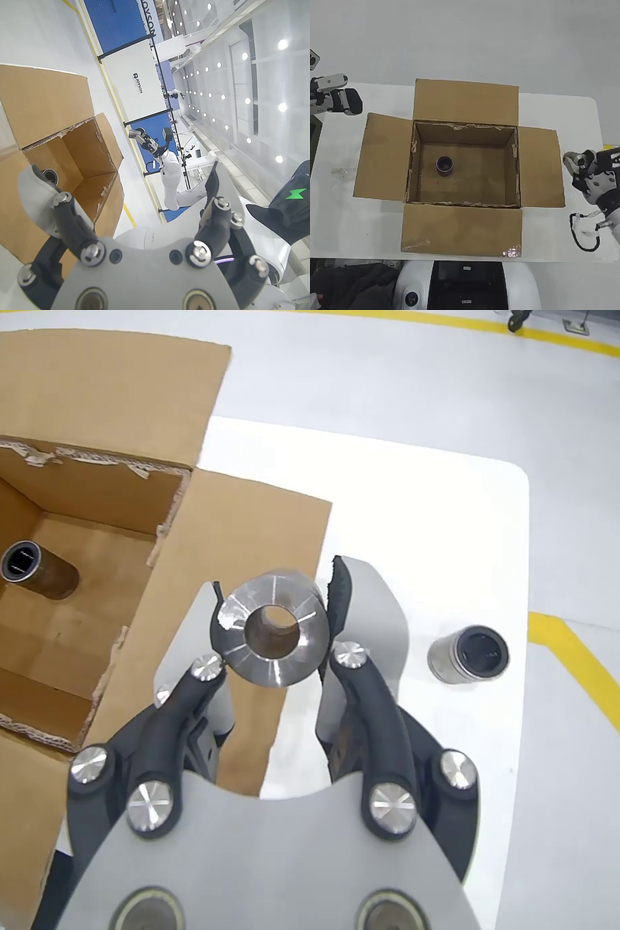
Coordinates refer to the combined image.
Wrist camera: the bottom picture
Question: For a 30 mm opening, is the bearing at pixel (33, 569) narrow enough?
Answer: No

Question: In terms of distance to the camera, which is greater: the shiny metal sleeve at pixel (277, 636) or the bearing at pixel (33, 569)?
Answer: The bearing

